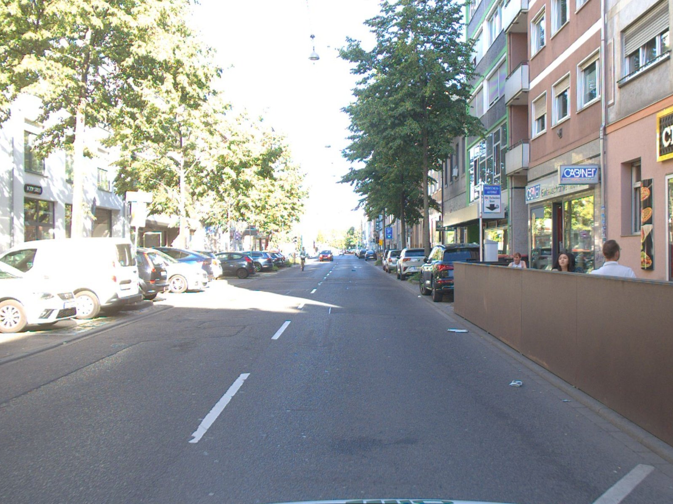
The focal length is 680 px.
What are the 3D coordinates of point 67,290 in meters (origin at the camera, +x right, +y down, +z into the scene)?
(-5.44, 0.73, 13.96)

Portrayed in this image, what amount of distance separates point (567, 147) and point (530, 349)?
499 inches

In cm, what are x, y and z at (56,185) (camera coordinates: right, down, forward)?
(-1183, -271, 2925)

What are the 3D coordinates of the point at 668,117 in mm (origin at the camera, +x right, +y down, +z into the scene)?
(7017, -2709, 14078)

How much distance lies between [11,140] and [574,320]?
917 inches

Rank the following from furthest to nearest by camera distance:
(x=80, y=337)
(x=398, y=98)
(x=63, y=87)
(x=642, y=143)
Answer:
(x=398, y=98) → (x=63, y=87) → (x=642, y=143) → (x=80, y=337)

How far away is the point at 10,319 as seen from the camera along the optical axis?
13.1m

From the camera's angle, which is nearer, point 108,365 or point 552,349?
point 552,349

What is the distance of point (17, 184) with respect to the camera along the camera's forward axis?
84.6 ft

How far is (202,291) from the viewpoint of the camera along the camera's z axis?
2565 centimetres

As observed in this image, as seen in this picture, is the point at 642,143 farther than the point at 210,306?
No

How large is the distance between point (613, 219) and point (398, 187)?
2334 cm

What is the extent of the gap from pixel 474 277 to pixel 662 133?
5093mm

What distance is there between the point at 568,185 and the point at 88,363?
15.4 m

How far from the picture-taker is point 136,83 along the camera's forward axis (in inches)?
773

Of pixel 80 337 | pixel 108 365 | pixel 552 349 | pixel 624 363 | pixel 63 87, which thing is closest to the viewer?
pixel 624 363

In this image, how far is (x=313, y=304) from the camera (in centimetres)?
1800

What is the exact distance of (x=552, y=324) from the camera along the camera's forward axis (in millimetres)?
8692

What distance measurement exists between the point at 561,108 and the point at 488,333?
1278 cm

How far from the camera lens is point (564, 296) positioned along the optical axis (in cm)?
819

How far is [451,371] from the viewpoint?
28.2 feet

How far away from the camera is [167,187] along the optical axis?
103 ft

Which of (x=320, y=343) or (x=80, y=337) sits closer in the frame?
(x=320, y=343)
